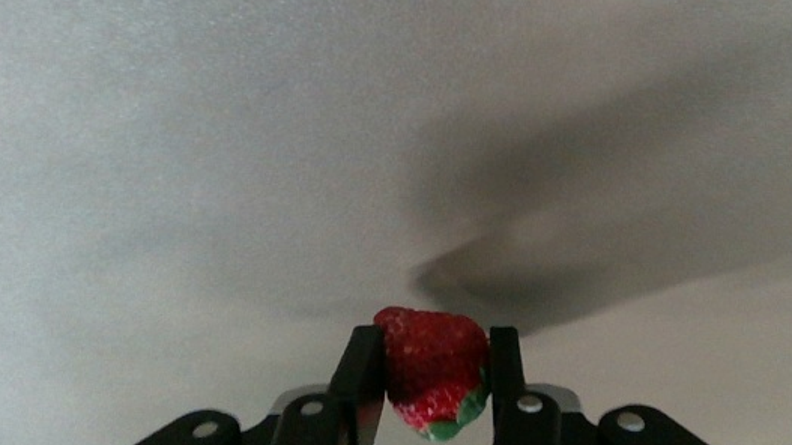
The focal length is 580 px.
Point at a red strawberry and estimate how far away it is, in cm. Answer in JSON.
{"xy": [438, 352], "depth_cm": 14.9}
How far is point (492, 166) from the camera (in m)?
0.15
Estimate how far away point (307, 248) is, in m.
0.17
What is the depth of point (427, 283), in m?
0.17
